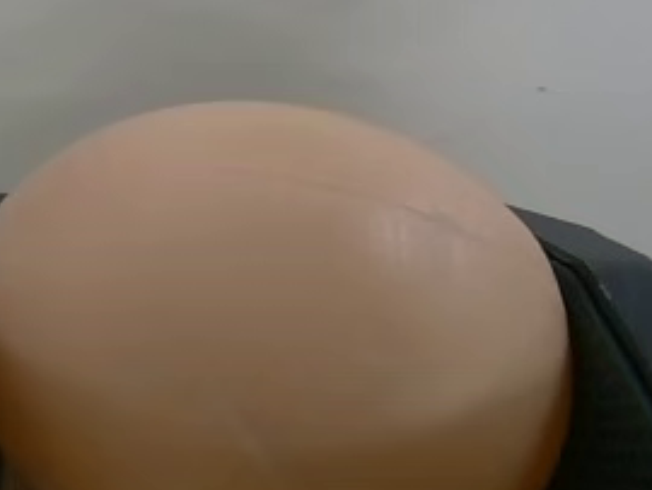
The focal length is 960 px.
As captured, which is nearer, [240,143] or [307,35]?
[240,143]

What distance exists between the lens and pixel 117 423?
67 millimetres

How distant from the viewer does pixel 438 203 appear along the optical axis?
0.076 m

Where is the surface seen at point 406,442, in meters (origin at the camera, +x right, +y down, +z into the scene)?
(0.005, 0.014, 0.068)

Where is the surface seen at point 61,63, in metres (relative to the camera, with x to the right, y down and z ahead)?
(-0.032, -0.022, 0.112)

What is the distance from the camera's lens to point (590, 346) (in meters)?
0.077

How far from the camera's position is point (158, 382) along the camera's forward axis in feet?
0.218

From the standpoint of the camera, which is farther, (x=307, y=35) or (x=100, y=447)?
(x=307, y=35)

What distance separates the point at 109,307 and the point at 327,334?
0.051 feet

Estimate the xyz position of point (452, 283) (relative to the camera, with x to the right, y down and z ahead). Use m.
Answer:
(0.009, 0.003, 0.072)

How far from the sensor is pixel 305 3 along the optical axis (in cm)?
12.4

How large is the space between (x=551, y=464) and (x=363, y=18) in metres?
0.067

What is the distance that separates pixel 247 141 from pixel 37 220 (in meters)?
0.018

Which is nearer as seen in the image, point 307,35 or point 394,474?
point 394,474

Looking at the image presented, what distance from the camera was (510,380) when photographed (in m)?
0.072

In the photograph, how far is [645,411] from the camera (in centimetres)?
7.0

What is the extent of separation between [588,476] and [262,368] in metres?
0.028

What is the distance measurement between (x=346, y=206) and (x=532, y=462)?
2.3 centimetres

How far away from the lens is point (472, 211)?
0.078 metres

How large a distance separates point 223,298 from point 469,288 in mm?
18

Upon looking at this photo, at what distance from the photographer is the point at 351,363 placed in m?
0.068
